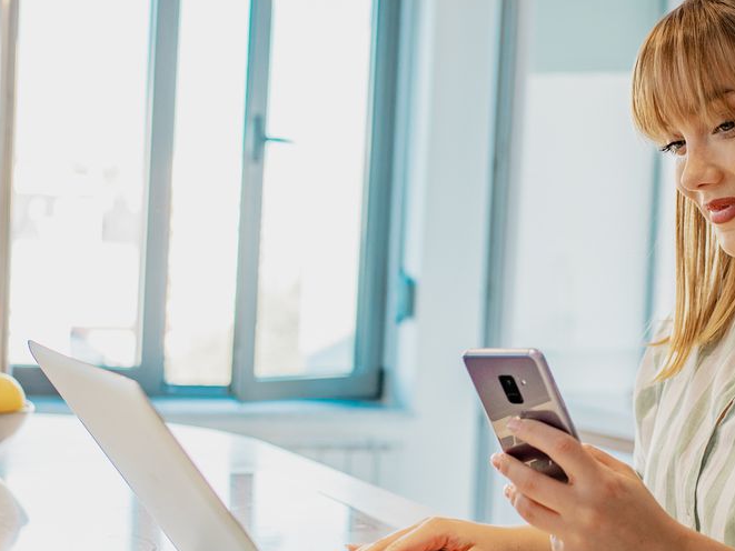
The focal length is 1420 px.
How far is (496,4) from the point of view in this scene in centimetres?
429

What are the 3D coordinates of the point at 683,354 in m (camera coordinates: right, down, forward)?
(0.32, 0.08, 1.41)

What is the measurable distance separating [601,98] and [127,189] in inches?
59.6

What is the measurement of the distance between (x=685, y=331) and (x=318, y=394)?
2986 mm

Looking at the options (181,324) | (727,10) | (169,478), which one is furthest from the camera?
(181,324)

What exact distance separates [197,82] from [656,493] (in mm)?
3053

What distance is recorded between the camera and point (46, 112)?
13.6 feet

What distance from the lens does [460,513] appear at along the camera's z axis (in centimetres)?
438

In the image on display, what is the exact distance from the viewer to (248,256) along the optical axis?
406 centimetres

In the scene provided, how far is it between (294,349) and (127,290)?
1.71 feet

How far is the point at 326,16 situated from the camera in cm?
427

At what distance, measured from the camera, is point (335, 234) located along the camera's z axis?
14.4 ft

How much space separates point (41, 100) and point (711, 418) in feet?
10.3

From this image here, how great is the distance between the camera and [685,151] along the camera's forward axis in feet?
4.36

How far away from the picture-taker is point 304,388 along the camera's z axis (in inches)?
169

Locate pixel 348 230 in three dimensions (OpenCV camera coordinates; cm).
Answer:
(-6, -14, 441)

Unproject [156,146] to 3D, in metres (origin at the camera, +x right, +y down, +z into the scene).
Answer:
(-0.60, -0.37, 4.16)

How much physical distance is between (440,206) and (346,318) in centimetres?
48

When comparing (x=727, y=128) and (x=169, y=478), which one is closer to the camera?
(x=169, y=478)

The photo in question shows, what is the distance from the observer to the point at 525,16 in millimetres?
4258

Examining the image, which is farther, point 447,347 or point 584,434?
point 447,347

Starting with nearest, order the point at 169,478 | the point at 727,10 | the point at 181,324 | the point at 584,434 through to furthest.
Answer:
the point at 169,478 → the point at 727,10 → the point at 584,434 → the point at 181,324

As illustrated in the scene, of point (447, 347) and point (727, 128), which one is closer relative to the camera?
point (727, 128)
